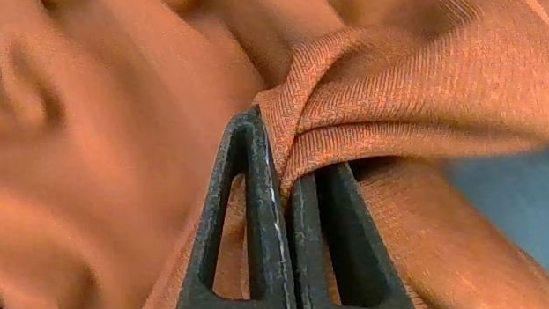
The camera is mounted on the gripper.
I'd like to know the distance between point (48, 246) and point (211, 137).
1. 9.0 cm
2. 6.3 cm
2
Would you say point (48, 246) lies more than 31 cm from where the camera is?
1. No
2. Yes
1
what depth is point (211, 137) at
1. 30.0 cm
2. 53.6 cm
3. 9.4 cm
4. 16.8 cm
4
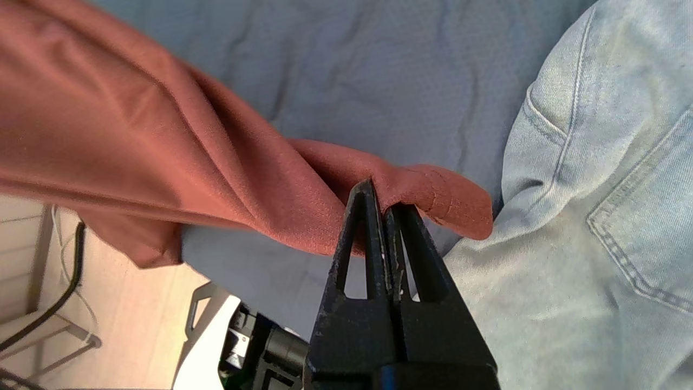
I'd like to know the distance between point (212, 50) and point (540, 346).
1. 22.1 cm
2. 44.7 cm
2
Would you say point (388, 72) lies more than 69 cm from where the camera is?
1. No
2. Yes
1
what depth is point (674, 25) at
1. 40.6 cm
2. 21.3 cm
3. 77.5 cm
2
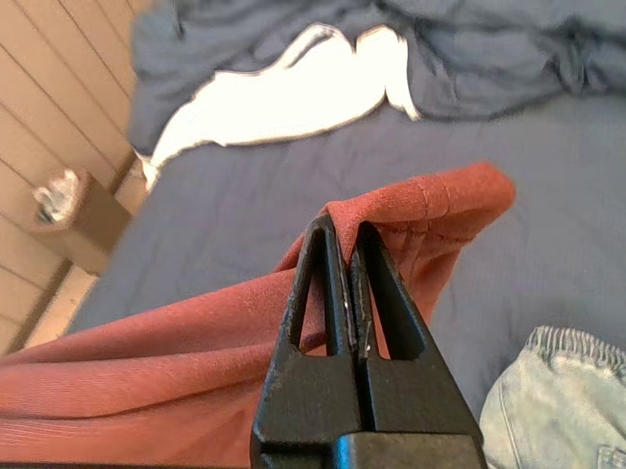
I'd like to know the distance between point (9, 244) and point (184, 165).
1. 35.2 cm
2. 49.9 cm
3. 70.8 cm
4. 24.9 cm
3
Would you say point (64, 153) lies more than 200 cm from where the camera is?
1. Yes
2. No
2
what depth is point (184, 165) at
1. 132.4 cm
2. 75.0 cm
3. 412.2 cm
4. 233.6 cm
2
